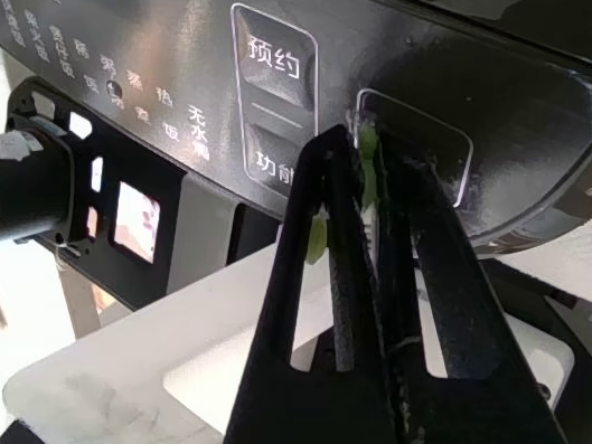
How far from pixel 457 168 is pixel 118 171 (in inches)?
18.04

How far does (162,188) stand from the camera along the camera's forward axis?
1.718 feet

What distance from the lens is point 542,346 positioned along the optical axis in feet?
1.22

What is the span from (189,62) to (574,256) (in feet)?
0.83

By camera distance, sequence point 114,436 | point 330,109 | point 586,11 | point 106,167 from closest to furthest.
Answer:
1. point 586,11
2. point 330,109
3. point 114,436
4. point 106,167

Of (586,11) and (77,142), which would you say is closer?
(586,11)

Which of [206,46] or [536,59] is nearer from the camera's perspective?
[536,59]

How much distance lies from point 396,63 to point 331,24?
0.01m

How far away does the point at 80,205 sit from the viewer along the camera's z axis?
1.931 feet

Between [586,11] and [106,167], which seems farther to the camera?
[106,167]

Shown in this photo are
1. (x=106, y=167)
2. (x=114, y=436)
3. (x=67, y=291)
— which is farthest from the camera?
(x=67, y=291)

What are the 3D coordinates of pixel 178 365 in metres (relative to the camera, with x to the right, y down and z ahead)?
(-0.050, 0.060, 0.308)

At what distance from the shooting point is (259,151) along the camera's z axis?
155 mm

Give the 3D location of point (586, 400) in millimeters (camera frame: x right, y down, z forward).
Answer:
(147, 90, 366)

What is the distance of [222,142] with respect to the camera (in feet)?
0.53

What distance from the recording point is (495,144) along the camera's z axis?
0.11 m

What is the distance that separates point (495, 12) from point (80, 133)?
506 millimetres

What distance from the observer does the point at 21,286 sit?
2.789ft

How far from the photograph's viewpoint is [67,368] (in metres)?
0.29

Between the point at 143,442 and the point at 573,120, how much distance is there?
215mm

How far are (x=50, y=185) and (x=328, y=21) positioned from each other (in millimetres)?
484

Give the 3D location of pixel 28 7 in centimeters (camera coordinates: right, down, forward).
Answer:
(-7.1, -5.7, 18.8)

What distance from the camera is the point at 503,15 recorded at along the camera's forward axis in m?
0.10
